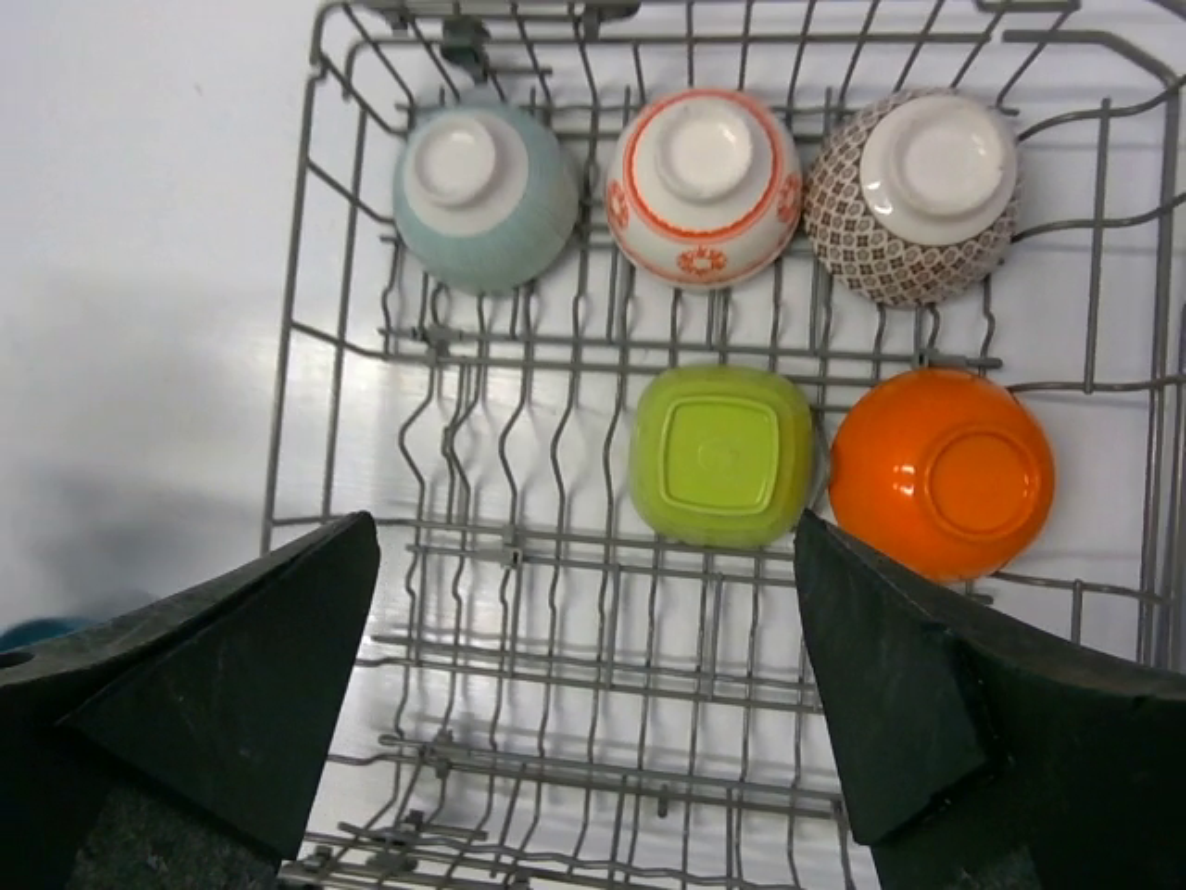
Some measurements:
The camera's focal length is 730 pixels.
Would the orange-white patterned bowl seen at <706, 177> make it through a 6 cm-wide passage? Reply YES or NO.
NO
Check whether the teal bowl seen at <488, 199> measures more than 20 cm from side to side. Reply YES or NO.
NO
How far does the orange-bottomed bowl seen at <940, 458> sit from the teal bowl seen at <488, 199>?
26.3 cm
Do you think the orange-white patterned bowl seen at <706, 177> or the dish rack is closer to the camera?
the orange-white patterned bowl
